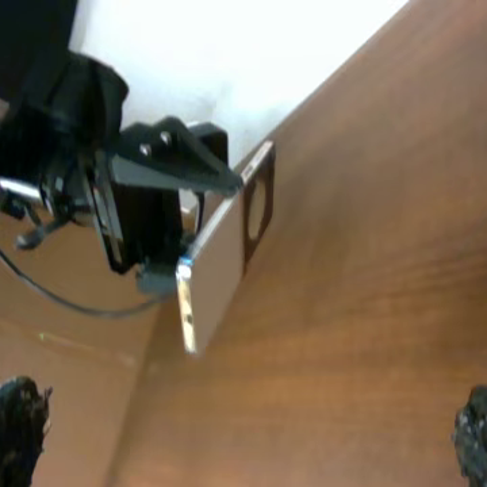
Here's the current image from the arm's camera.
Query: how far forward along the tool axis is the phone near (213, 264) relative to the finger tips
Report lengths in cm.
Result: 15.0 centimeters
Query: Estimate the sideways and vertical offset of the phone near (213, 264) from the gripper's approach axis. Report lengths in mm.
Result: left: 25 millimeters; down: 44 millimeters
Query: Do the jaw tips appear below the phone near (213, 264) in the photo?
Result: yes
